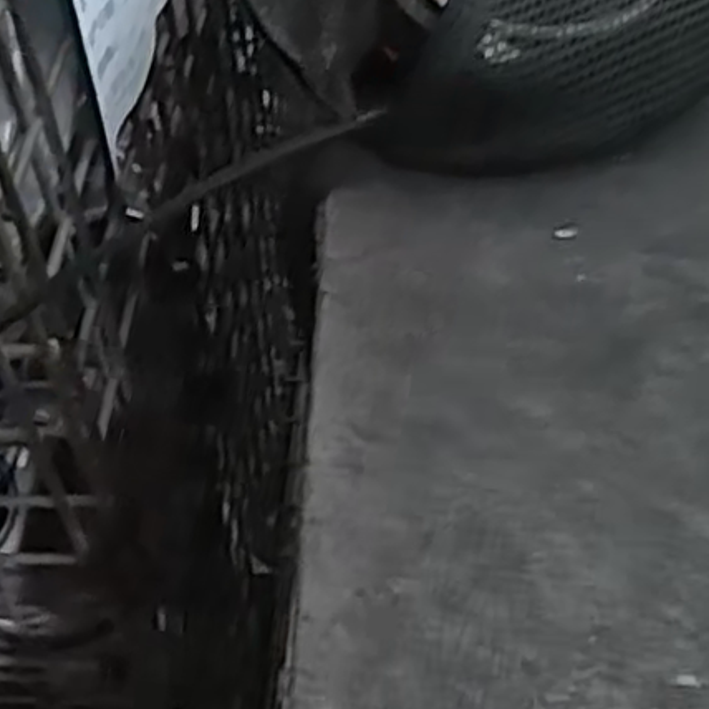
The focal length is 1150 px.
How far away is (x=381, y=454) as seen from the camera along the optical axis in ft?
1.03

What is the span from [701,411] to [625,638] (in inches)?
2.90

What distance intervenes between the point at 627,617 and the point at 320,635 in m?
0.07

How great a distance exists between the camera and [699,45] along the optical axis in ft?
1.26

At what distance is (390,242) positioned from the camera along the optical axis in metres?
0.36

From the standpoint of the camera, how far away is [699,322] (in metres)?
0.34

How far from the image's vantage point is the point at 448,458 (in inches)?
12.38

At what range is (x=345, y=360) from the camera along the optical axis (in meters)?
0.33

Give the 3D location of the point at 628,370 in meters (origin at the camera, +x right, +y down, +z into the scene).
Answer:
(0.078, 0.004, 0.334)

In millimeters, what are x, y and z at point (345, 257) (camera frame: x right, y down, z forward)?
(-3, -30, 361)

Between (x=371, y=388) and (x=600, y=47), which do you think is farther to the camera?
(x=600, y=47)

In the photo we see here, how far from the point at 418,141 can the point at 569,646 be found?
0.17m

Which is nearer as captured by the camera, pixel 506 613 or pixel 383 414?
pixel 506 613

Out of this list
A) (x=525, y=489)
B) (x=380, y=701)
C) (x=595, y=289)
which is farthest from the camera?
(x=595, y=289)

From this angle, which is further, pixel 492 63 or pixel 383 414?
pixel 492 63

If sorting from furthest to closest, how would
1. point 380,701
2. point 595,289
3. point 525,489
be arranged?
point 595,289
point 525,489
point 380,701

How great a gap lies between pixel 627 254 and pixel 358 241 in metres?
0.08

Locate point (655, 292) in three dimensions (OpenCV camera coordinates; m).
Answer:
(0.090, -0.019, 0.350)

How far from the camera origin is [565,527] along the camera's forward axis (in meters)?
0.30

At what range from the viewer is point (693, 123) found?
0.39 m

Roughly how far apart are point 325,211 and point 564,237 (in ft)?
0.25

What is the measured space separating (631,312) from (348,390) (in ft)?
0.29

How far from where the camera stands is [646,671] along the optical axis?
0.910 ft
